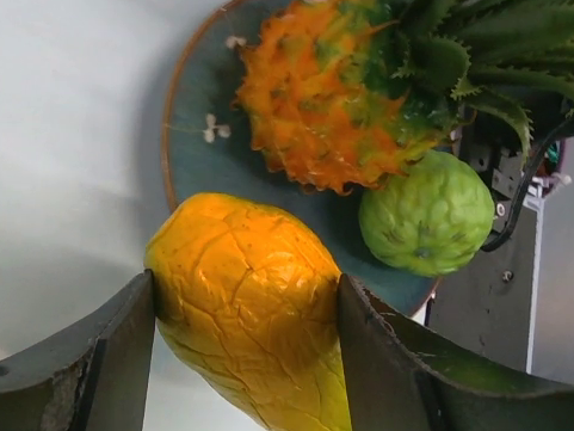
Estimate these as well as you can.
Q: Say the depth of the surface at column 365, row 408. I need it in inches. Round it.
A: 4 inches.
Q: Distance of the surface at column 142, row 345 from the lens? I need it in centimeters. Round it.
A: 12 centimeters.
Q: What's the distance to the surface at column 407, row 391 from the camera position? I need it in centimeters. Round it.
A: 8 centimeters.
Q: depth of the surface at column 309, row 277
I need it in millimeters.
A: 137 millimeters.
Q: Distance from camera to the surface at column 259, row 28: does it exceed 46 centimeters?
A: No.
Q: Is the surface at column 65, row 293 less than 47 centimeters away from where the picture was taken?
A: Yes.
